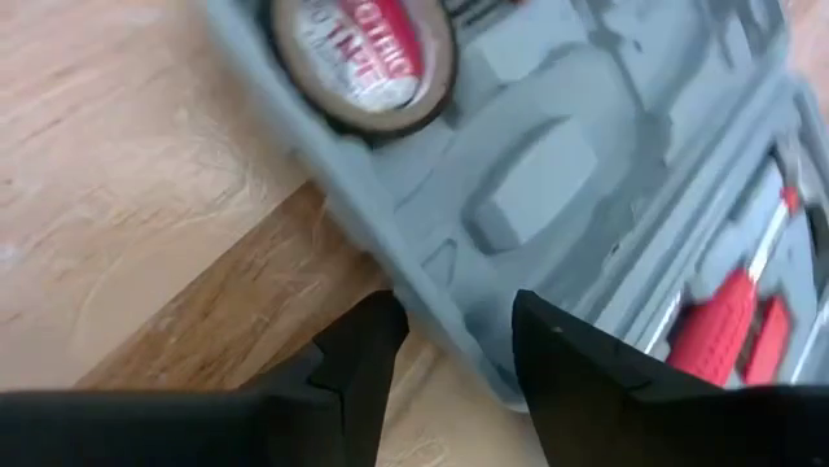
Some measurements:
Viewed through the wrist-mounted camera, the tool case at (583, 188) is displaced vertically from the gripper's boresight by 3 cm up.
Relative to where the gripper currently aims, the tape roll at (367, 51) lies 2 cm left and 6 cm up.
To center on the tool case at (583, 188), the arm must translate right.
